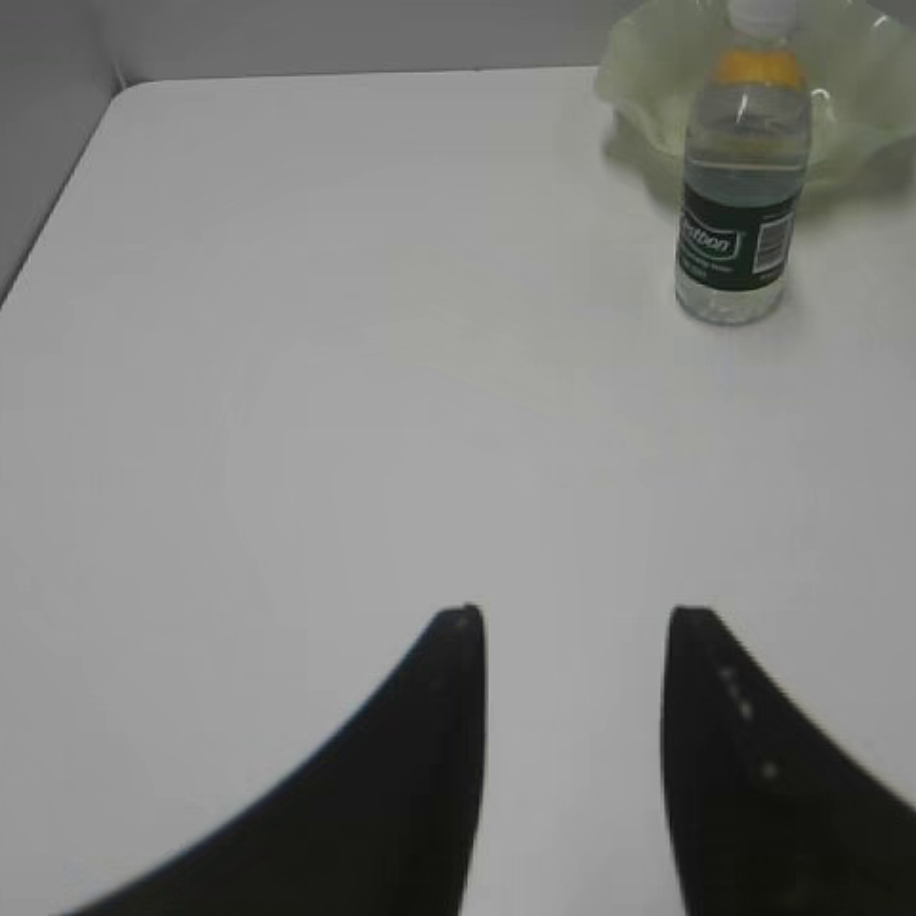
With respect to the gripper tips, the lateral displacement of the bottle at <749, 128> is 3.3 inches to the right.
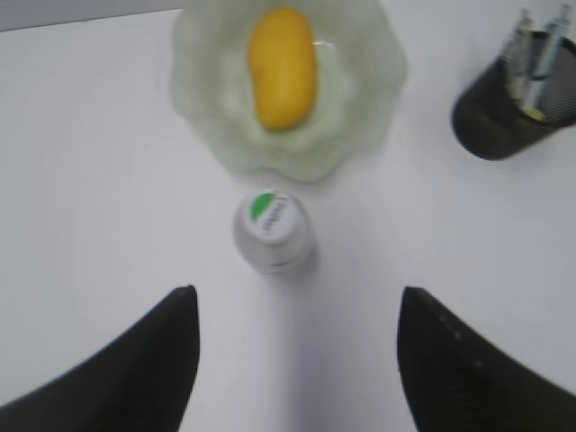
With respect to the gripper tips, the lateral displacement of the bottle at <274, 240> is 0.4 inches to the left.
